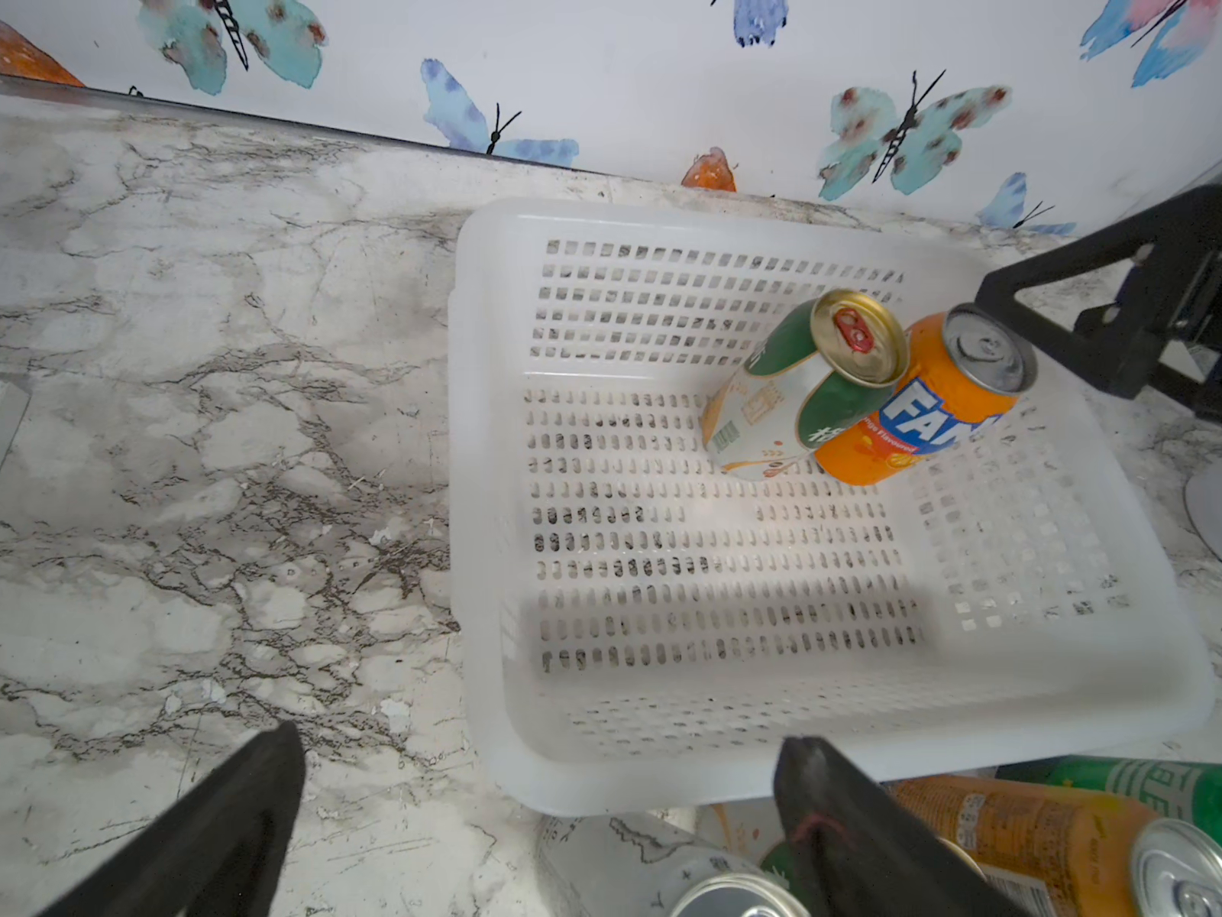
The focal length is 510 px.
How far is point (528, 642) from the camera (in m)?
0.278
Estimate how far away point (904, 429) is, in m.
0.288
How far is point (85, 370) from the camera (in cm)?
29.9
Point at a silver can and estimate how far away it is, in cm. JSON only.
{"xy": [635, 857], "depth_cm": 16.2}
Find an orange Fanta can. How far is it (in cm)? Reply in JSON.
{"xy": [971, 371], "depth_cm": 25.5}
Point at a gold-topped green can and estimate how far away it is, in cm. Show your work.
Pixel: (829, 364)
Endpoints: (768, 336), (834, 435)
Size in the image = sqrt((834 - 768)**2 + (435 - 336)**2) = 119 px
Actual size ~ 5.9 cm
Depth = focal length * actual size / size in the image = 510 * 5.9 / 119 = 25.3 cm
